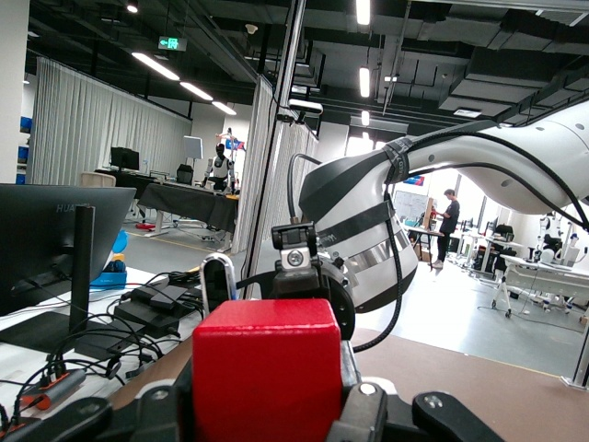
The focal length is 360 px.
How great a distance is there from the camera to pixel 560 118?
1.562ft

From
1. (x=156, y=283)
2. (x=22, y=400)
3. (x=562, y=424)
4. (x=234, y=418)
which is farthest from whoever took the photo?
(x=156, y=283)

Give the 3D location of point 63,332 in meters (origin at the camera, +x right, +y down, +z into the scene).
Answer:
(-0.594, 0.273, 0.895)

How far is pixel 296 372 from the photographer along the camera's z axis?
115 mm

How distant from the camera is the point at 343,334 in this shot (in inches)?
11.58

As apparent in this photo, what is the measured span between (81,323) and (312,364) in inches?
38.28

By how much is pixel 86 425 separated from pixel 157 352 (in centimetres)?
85.2

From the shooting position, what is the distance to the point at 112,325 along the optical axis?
37.65 inches

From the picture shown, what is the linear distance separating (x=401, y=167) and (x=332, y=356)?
38.7 centimetres

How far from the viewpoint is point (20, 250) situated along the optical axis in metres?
0.777

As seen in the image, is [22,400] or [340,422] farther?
[22,400]

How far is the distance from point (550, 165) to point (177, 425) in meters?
0.521

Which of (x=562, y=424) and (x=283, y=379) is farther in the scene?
(x=562, y=424)

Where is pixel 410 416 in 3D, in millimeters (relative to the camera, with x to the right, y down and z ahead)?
(35, 59, 109)

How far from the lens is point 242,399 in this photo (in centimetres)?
11.4

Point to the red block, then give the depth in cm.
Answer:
(267, 369), 11.5 cm

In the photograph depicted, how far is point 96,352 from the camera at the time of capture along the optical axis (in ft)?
2.705

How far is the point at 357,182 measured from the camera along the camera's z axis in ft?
1.476
